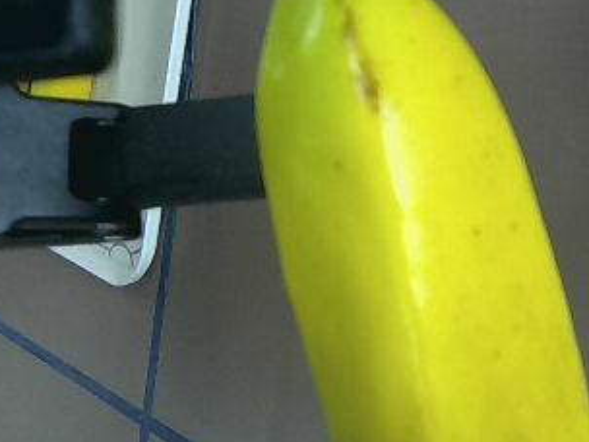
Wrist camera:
How far is the spot at pixel x=99, y=64 from me, looking through this camera?

Estimated at 12.6 centimetres.

Between the spot at pixel x=485, y=30 and the spot at pixel x=99, y=64, how far is it?

~30.9 centimetres

Could you estimate how far the spot at pixel x=469, y=344 is from the camera?

It's 12.7 centimetres away.

Estimate the true distance between the spot at pixel x=469, y=344 and the spot at pixel x=316, y=49.

Approximately 4.9 centimetres.

Which object lies further away from the lens, the spot at pixel x=183, y=22 or the spot at pixel x=316, y=49?

Probably the spot at pixel x=183, y=22.

What is the distance between the camera and the spot at pixel x=353, y=161?

The spot at pixel x=353, y=161 sits about 13.0 centimetres away.

How far does the spot at pixel x=105, y=22 lie from the point of view of this shot?

Approximately 12.5 centimetres.

Please compute the straight-line distance between the spot at pixel x=105, y=22 and the spot at pixel x=183, y=22.

About 46.1 centimetres.

